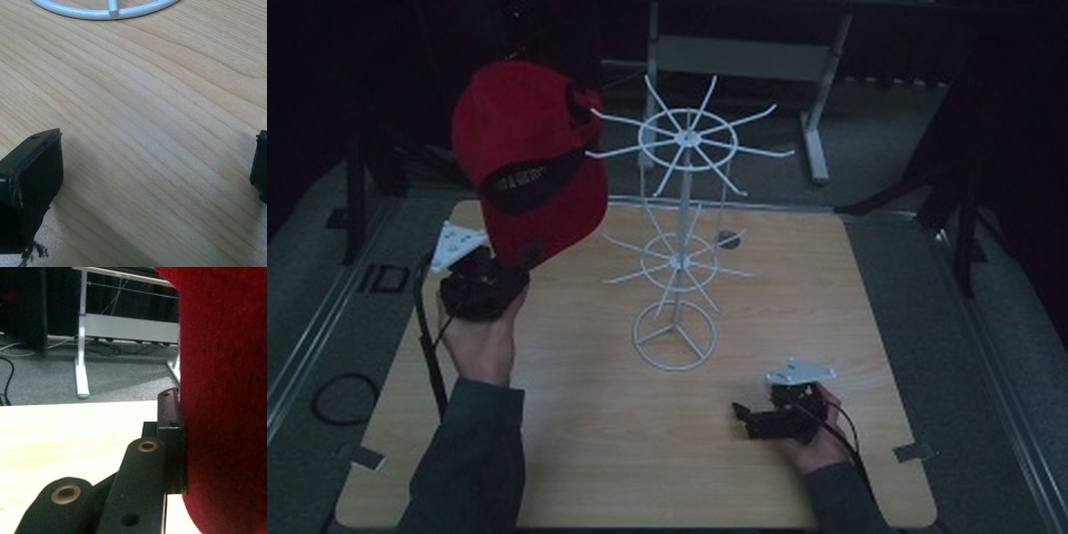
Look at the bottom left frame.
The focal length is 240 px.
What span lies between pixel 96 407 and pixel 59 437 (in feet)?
0.33

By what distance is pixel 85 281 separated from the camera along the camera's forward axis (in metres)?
1.26

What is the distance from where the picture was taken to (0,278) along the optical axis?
1.54m

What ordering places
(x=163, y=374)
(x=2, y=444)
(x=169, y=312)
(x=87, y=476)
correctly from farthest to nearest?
(x=163, y=374), (x=169, y=312), (x=2, y=444), (x=87, y=476)

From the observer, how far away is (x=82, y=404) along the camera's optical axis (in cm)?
48.6

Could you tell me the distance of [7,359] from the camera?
5.364 ft

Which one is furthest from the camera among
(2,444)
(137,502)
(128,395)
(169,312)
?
(169,312)

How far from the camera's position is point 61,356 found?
1.79 meters

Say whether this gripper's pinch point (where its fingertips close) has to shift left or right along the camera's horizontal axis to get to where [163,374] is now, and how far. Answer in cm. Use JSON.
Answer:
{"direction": "right", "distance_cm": 21.3}

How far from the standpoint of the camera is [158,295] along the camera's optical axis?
62.48 inches

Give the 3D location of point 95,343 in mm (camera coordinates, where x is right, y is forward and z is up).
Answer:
(-312, 2068, 478)

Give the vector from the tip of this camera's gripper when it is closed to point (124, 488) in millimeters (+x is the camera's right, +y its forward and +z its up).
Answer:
(-26, -52, -14)

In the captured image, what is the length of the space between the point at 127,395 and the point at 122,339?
85.1cm

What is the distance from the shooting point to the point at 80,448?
0.39m

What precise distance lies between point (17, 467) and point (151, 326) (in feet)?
4.91

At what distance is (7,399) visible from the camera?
1325 mm

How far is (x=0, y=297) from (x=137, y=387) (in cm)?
102.9

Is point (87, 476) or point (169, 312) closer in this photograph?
point (87, 476)

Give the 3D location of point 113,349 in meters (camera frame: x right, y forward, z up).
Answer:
(-0.154, 2.031, 0.418)

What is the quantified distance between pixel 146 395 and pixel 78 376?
43.6 centimetres

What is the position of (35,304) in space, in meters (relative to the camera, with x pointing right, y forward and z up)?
(-0.554, 1.449, 0.549)

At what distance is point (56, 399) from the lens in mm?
1386

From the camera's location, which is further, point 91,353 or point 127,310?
point 91,353

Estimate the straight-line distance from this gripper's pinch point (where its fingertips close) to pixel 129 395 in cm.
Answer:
142.1

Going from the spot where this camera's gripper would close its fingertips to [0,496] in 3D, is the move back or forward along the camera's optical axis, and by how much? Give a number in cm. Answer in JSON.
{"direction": "forward", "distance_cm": 20.5}

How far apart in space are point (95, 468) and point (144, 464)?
12.49 inches

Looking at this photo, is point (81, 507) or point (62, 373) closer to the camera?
point (81, 507)
